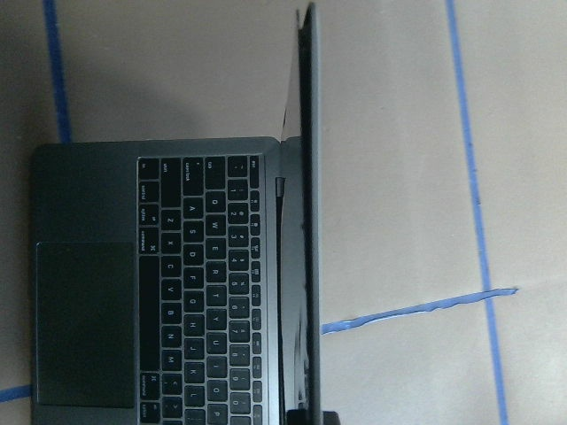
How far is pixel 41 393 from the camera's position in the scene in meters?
0.31

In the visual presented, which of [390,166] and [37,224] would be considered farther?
[390,166]

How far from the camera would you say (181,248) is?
0.30 m

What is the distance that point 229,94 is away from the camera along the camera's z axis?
391 mm

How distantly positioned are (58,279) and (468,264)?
39.0 cm

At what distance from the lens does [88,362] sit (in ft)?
1.00

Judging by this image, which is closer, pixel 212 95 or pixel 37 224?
pixel 37 224

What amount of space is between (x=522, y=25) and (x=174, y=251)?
458mm

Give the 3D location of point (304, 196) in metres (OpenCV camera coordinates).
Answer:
(0.005, -0.005, 0.108)

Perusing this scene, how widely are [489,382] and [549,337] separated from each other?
9.0 cm

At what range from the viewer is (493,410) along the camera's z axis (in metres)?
0.44

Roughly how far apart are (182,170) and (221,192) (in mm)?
35

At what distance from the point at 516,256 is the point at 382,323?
0.572 ft

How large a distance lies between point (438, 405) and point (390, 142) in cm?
27.8

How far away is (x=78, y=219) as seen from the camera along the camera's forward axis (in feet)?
1.04

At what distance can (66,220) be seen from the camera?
1.048 ft

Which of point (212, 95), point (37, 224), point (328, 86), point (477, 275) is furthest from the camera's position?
point (477, 275)

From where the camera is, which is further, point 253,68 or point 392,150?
point 392,150

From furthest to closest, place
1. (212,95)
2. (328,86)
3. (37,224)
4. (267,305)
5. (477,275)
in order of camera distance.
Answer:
(477,275) > (328,86) > (212,95) > (37,224) > (267,305)

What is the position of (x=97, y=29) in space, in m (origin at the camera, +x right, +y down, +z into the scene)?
(-0.167, -0.166, 0.367)

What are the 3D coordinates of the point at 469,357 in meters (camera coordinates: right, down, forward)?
(0.198, 0.152, 0.438)

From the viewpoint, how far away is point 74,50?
363 mm

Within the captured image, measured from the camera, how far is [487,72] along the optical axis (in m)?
0.45
